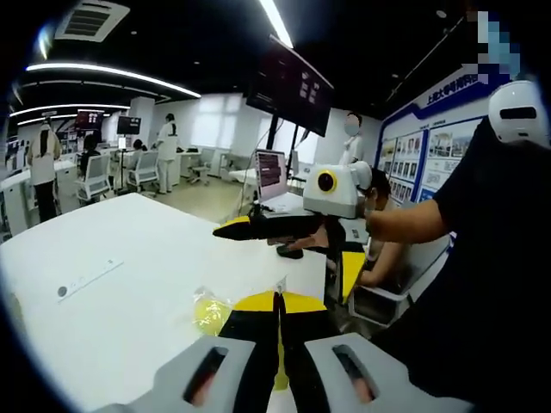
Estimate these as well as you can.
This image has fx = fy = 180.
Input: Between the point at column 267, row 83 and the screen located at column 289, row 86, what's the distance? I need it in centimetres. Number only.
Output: 13.4
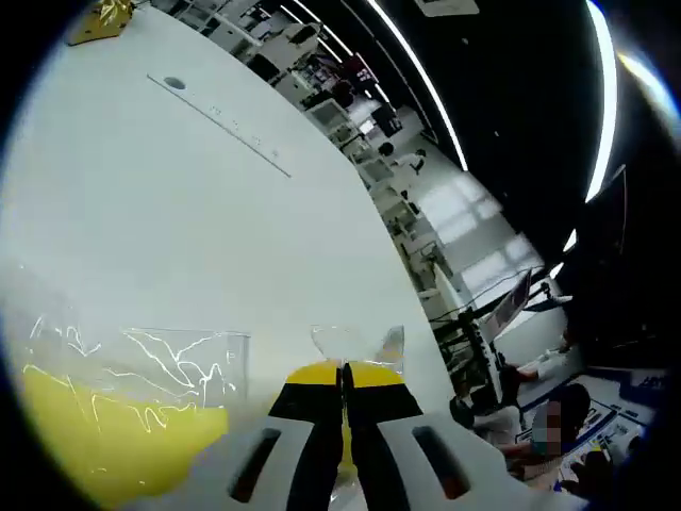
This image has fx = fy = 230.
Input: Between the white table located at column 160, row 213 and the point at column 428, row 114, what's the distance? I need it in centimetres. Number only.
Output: 644.9
